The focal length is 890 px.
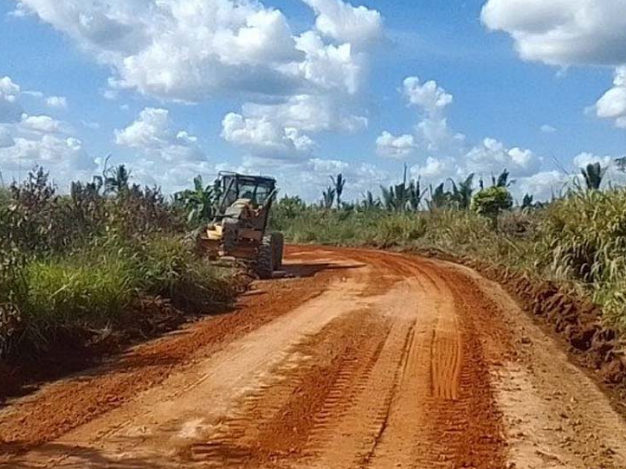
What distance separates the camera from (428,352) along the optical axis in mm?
10537

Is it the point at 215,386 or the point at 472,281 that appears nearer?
the point at 215,386

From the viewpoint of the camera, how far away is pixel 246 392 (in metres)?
8.40

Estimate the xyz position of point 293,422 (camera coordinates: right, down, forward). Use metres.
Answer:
(-0.16, 1.57, 7.35)

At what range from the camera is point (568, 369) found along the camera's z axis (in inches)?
394

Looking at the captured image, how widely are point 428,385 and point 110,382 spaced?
127 inches

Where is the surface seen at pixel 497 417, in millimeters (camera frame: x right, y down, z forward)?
(1603, 1592, 7679)

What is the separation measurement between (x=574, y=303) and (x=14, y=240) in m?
8.23

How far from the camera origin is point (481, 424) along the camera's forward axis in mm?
7429

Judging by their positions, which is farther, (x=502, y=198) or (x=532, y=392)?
(x=502, y=198)

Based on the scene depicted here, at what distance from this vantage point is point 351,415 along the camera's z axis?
7.59m

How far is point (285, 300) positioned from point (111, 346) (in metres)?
4.99

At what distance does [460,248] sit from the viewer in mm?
28369

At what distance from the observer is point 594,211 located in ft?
48.9

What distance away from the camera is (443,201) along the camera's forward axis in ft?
126

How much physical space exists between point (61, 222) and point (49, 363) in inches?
191

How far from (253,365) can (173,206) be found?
11.2m

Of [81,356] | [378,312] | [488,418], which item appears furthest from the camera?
[378,312]

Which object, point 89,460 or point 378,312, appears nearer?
point 89,460

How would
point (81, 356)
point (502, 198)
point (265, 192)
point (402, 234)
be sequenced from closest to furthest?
point (81, 356) < point (265, 192) < point (502, 198) < point (402, 234)

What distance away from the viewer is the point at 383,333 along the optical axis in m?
11.8

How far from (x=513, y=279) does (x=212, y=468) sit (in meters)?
13.4

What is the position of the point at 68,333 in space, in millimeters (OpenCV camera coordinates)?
(-2982, 1211, 10807)
